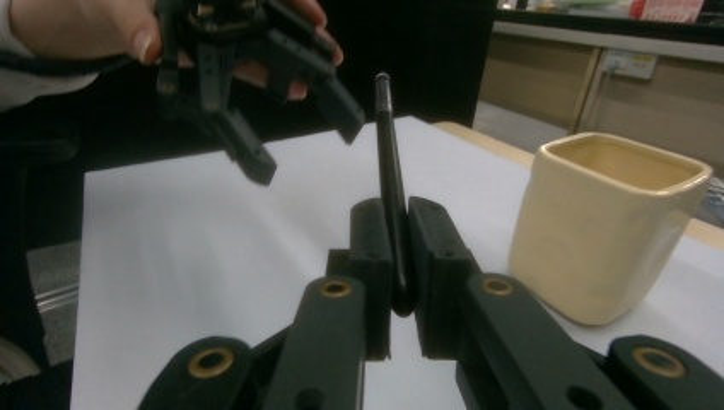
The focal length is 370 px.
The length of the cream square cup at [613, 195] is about 5 inches.
